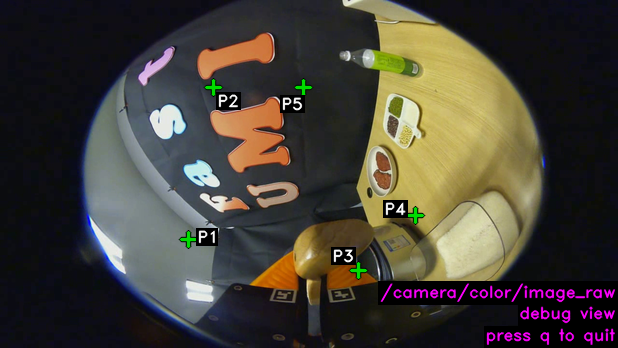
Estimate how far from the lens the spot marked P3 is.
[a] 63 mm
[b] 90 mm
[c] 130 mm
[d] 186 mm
[b]

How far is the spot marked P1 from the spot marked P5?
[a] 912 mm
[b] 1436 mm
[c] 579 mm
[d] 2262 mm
[d]

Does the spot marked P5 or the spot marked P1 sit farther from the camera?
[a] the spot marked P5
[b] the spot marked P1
[b]

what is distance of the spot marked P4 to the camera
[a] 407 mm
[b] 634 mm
[a]

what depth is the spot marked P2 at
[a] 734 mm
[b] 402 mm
[b]

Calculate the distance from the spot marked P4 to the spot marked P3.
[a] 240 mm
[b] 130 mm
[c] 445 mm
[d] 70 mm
[c]

